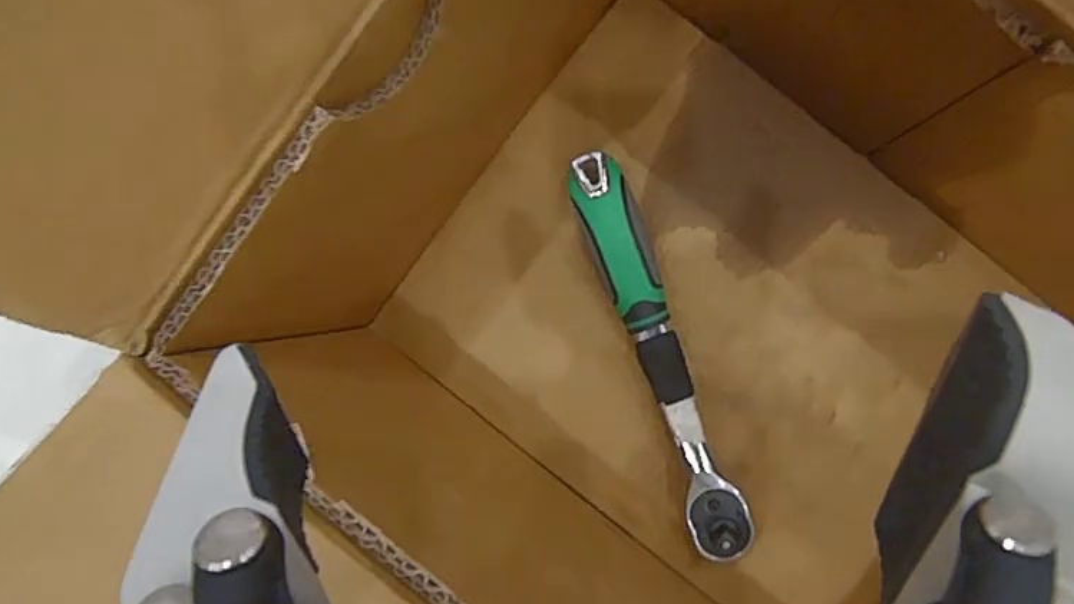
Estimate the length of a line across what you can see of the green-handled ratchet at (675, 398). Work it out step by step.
True size ≈ 19.9 cm
Edges: (589, 152), (733, 561)
Size in the image = sqrt((733 - 589)^2 + (561 - 152)^2) = 434 px
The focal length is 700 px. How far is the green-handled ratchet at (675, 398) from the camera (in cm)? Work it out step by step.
Depth = focal length * true size / size in the image = 700 * 19.9 / 434 = 32.1 cm
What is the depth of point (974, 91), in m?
0.225
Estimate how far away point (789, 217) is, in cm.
33.6
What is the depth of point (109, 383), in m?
0.192
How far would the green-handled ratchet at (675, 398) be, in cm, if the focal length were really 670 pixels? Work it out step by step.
Depth = focal length * true size / size in the image = 670 * 19.9 / 434 = 30.7 cm
